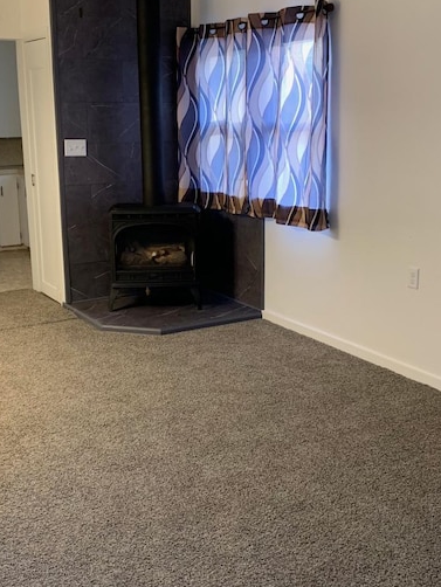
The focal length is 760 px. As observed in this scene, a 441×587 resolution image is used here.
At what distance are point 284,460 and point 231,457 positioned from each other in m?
0.23

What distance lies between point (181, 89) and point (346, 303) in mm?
2170

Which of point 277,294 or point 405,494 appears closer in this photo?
point 405,494

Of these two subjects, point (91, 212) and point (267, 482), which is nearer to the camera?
point (267, 482)

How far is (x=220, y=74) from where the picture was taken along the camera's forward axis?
5.36 metres

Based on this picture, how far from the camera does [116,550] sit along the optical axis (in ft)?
8.62

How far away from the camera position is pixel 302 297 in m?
5.06

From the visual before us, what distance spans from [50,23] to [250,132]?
1643 mm

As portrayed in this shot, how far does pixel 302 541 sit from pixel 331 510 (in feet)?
0.82

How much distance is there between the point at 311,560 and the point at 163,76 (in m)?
4.15

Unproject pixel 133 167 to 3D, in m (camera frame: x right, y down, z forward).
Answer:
(-0.67, -0.97, 5.80)

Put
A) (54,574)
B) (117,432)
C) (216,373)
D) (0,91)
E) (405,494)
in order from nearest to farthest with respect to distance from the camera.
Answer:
(54,574), (405,494), (117,432), (216,373), (0,91)

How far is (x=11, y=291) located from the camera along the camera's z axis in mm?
6268

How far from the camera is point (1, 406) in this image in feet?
12.7

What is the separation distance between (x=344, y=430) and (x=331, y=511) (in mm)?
723

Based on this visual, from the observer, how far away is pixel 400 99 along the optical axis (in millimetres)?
4077

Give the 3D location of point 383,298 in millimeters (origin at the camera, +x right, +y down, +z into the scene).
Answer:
(931, 30, 4385)

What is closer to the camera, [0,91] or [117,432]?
[117,432]

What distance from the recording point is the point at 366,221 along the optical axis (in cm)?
442

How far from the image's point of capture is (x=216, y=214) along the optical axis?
587 cm

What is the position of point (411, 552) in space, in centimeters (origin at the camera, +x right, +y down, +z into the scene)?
(65, 88, 262)

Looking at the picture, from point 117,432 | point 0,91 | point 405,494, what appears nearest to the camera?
point 405,494

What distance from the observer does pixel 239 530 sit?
2754 mm
